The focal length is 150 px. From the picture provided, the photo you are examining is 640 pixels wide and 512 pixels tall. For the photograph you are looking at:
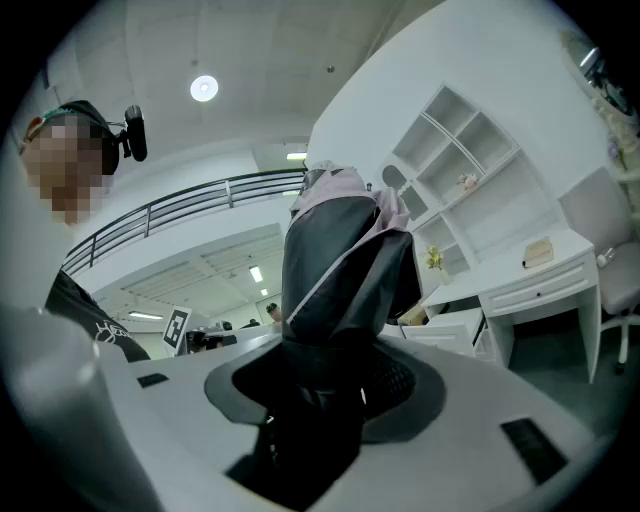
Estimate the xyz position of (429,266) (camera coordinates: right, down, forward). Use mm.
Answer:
(857, 75, 1053)

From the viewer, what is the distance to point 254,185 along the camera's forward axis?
2.518m

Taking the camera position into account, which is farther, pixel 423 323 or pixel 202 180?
pixel 202 180

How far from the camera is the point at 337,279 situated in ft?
0.276

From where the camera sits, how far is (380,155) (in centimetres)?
142.7

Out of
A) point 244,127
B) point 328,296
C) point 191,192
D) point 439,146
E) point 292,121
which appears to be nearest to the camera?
point 328,296

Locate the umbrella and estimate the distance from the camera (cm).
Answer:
[340, 269], 8.5 cm

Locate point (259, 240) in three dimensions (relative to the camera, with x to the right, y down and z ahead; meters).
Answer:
(-1.212, -0.322, 2.776)

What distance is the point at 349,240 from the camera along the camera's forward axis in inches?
3.59

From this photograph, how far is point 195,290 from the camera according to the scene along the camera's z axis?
2.978 metres

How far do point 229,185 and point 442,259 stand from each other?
3.220m

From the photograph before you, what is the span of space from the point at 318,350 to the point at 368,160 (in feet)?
6.636

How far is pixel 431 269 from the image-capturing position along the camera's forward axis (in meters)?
1.408

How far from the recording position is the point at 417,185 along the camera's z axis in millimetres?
1039

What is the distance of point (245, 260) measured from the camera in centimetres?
311.4

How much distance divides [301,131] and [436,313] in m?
4.456

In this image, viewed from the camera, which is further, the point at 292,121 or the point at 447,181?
the point at 292,121

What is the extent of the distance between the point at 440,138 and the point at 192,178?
12.459 feet
